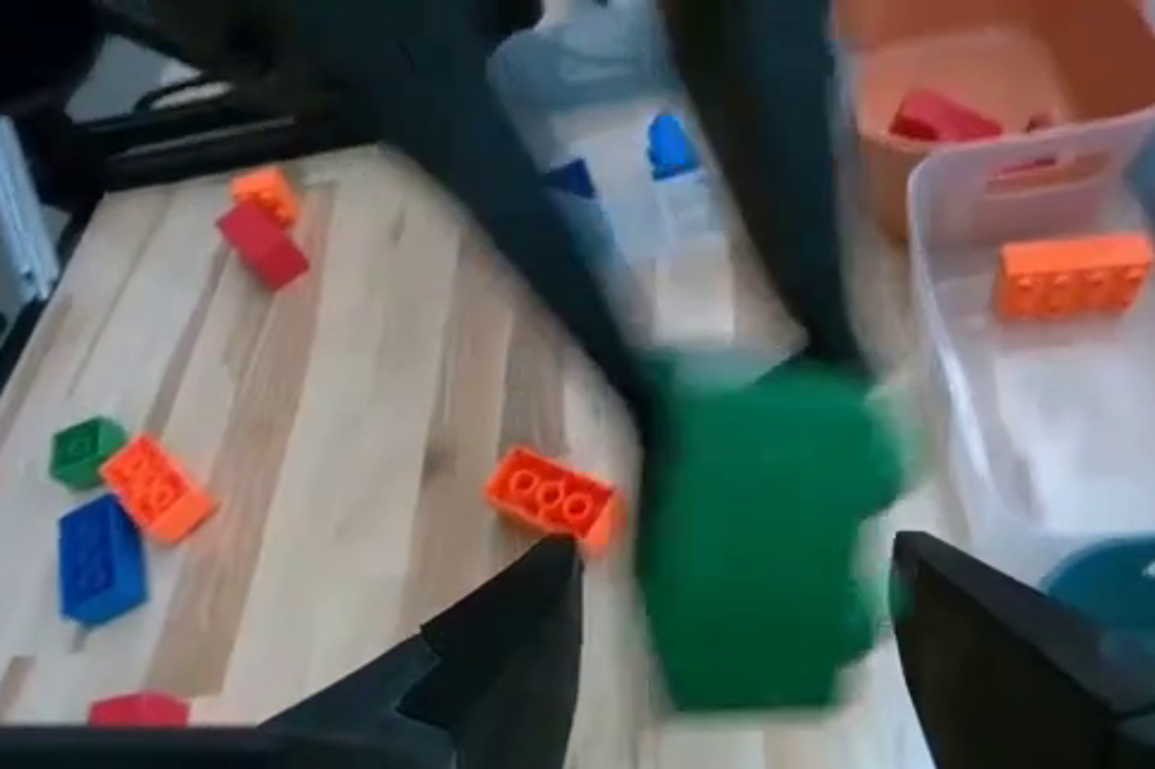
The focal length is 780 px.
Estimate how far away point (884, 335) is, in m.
0.414
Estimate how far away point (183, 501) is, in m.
0.421
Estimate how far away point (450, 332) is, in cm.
47.4
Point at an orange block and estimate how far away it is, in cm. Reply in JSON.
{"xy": [162, 501], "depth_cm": 42.6}
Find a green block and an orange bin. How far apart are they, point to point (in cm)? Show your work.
Green block: pixel (87, 443), depth ≈ 45.3 cm
Orange bin: pixel (1064, 61), depth ≈ 46.7 cm
Offset in the image plane ≈ 62.5 cm
Depth offset = 46.7 − 45.3 = 1.4 cm
Total distance = √(offset in the image plane² + depth offset²) = √(62.5² + 1.4²) = 62.5 cm
